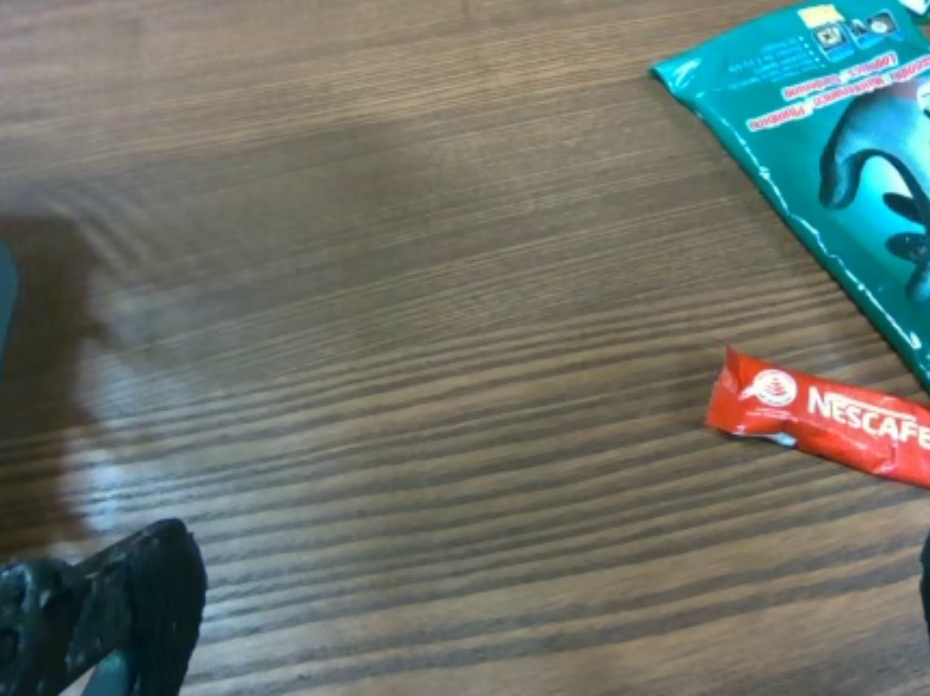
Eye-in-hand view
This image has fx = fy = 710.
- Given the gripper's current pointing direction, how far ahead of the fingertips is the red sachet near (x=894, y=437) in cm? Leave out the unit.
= 12.9
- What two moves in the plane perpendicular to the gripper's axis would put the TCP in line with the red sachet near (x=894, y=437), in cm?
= right 11.5; down 7.6
